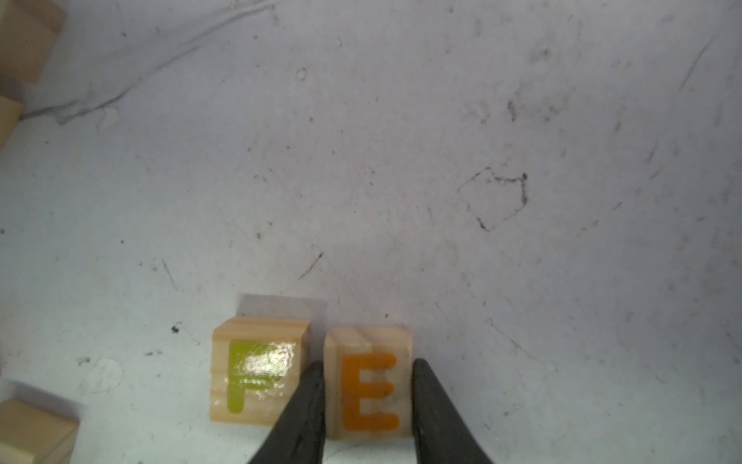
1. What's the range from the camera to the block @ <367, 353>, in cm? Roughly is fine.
Close to 8 cm.
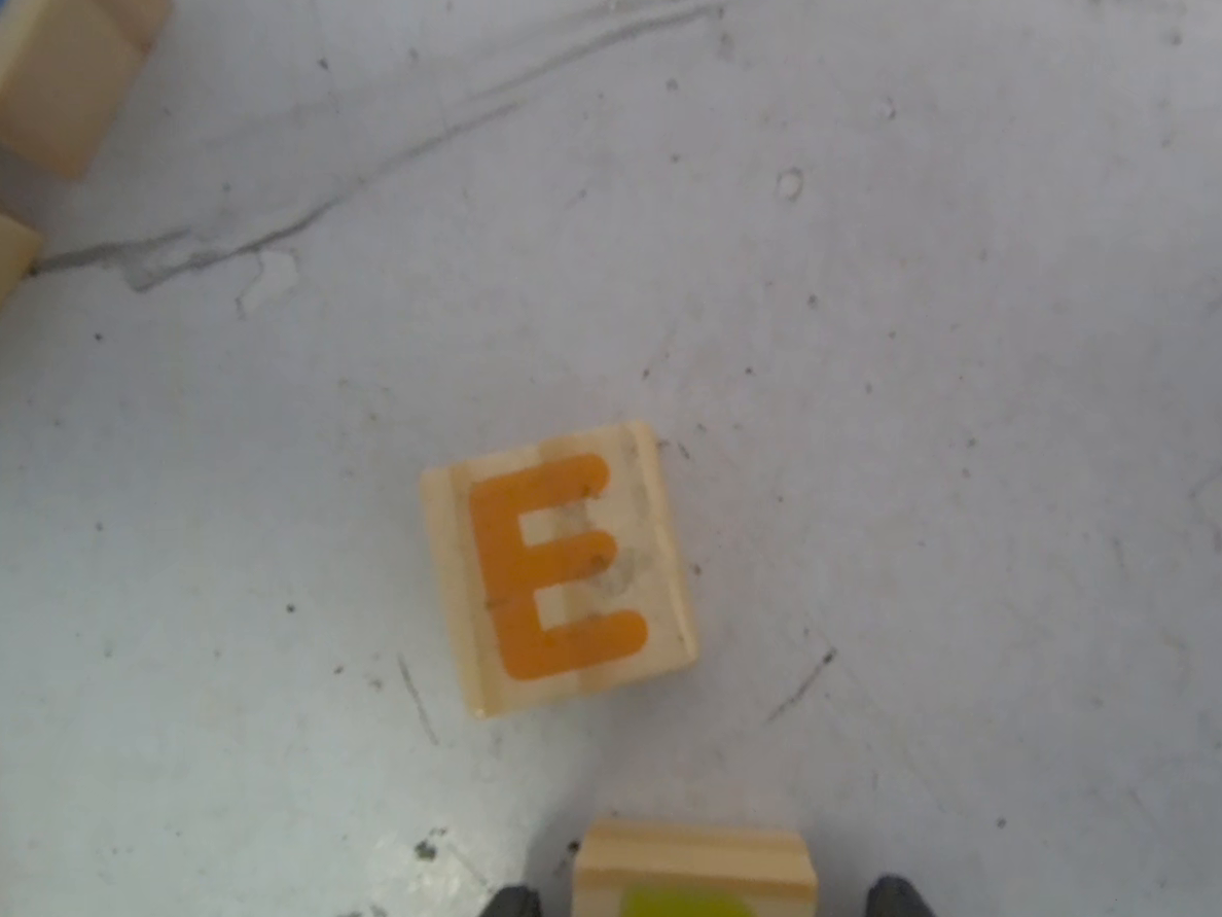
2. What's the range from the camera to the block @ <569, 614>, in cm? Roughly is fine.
Close to 9 cm.
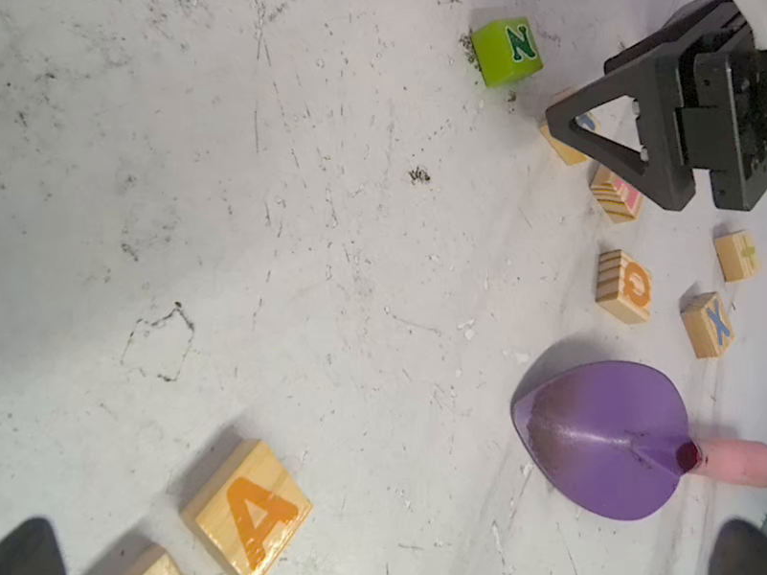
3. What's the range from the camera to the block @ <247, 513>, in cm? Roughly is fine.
Close to 20 cm.
